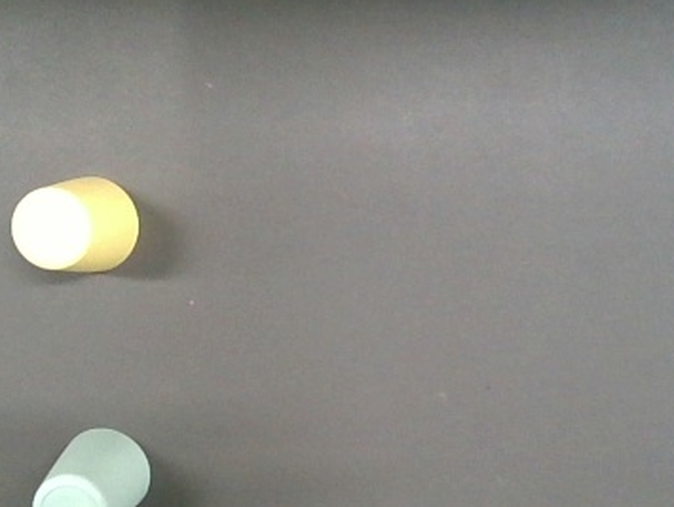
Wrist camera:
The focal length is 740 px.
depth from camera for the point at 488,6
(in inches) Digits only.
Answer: 22.6
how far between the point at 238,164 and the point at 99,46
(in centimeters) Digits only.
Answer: 14.0
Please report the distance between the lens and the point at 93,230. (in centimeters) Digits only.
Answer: 51.2
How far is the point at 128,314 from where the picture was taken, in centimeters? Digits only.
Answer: 59.0
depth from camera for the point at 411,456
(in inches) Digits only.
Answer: 23.6
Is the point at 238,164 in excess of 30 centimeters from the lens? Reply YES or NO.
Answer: YES
